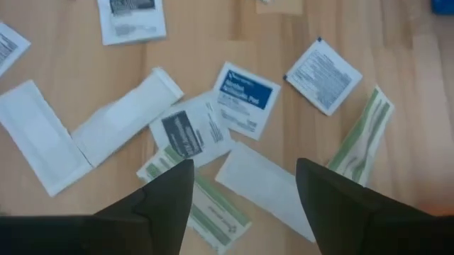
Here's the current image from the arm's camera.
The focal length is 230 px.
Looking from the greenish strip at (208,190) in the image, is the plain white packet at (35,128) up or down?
Up.
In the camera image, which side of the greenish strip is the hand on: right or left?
Right.
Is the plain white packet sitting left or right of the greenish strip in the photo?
Left.
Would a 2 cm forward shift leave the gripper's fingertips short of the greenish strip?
Yes.
